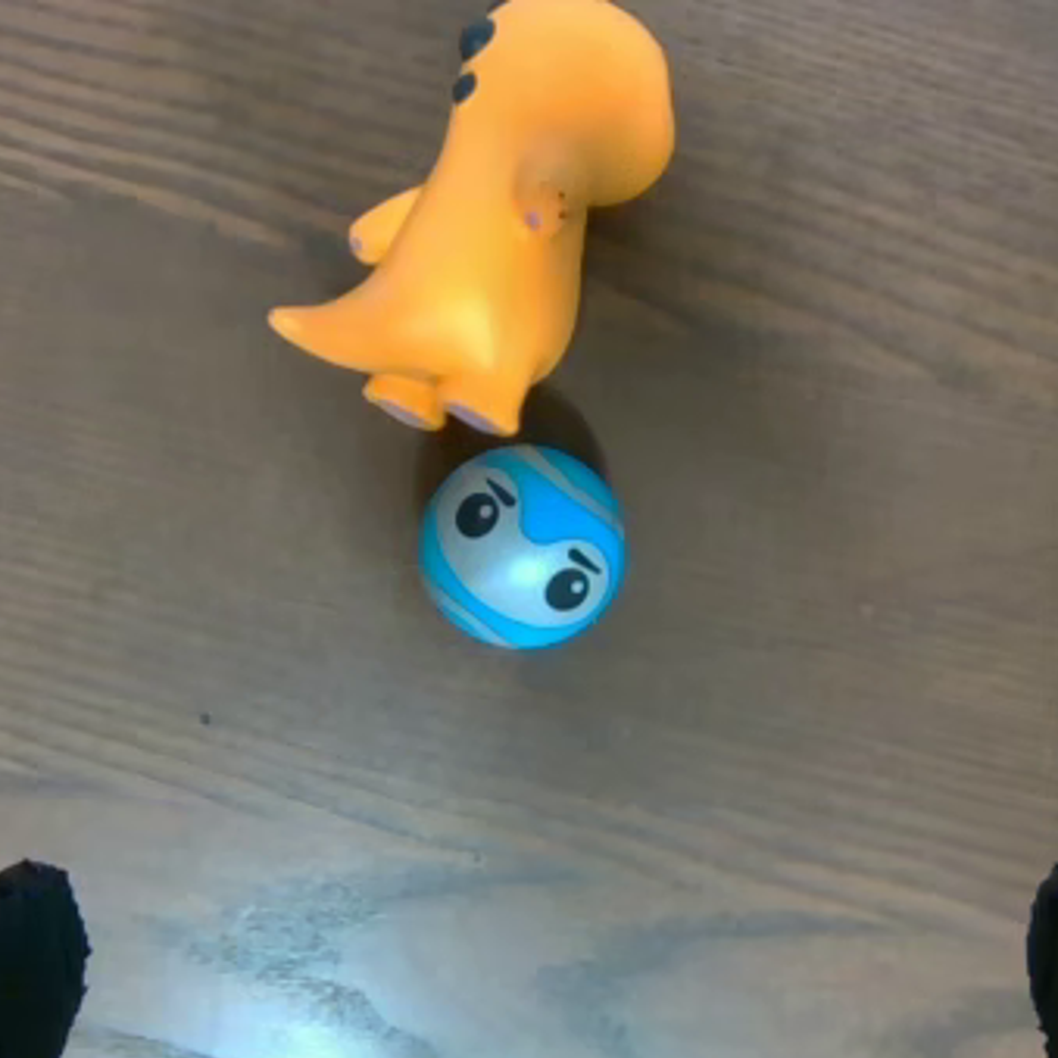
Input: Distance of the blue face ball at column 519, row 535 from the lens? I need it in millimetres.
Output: 266 millimetres
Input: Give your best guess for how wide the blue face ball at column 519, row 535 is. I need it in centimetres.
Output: 5.5 centimetres
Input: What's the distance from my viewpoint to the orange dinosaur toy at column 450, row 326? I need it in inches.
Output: 10.9 inches
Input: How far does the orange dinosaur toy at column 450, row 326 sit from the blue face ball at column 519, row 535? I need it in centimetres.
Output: 6.1 centimetres
